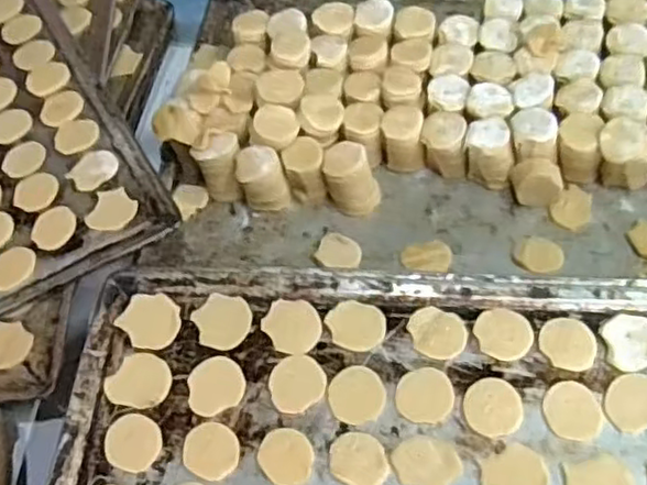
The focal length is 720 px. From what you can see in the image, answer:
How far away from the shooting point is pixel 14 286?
440mm

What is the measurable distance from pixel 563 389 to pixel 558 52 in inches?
11.11

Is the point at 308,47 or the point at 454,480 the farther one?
the point at 308,47

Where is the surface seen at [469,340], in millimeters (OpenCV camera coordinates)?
(79, 54, 383)

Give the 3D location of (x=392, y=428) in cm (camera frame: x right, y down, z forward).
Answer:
(3.6, 9.6, 36.0)

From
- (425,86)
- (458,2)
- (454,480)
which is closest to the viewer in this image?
(454,480)

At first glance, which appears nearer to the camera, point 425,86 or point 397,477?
point 397,477

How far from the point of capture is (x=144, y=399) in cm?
37.3

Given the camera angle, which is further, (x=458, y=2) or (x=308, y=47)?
(x=458, y=2)

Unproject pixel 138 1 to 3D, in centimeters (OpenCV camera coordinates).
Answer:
(-14.7, -18.8, 60.5)

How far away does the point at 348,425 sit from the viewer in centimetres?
36.1

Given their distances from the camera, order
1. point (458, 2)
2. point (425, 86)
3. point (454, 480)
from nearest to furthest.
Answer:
1. point (454, 480)
2. point (425, 86)
3. point (458, 2)

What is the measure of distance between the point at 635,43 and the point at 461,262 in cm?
21.4

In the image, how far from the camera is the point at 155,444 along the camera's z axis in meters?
0.359

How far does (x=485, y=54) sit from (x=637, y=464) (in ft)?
1.072

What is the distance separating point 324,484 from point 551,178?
27.3cm

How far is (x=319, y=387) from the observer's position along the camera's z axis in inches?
14.64

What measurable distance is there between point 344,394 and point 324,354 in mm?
25

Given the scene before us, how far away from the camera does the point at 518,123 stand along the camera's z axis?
0.511 m

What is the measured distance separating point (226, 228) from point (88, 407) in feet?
0.608

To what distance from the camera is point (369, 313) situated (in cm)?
39.4

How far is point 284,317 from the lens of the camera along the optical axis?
0.397 metres

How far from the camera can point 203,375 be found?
38.1 cm
